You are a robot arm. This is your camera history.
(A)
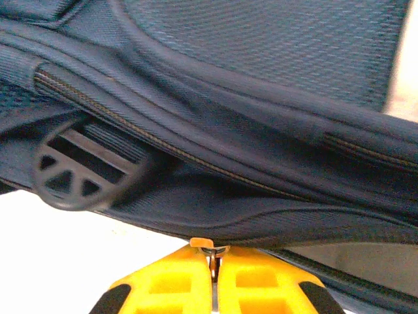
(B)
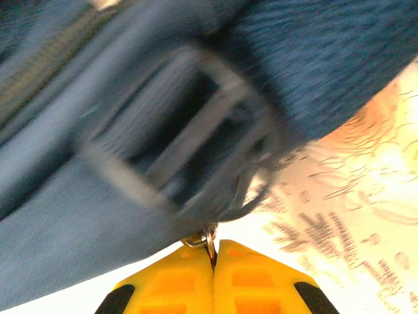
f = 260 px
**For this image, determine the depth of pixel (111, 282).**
approx. 16.1 cm

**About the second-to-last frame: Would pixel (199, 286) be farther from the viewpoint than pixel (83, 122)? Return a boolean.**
false

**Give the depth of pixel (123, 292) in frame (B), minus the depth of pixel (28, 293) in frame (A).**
-13.3 cm

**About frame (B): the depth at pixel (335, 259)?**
approx. 11.9 cm

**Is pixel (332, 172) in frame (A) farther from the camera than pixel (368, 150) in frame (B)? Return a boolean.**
false

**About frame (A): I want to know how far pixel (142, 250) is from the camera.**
approx. 18.6 cm

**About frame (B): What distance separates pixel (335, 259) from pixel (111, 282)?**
approx. 13.3 cm

